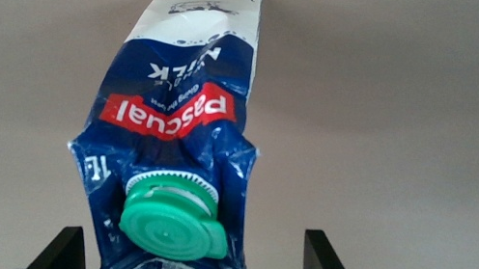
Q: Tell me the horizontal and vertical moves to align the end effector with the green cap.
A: 0.4 cm to the left, 3.0 cm up
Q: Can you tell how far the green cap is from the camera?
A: 11.2 cm
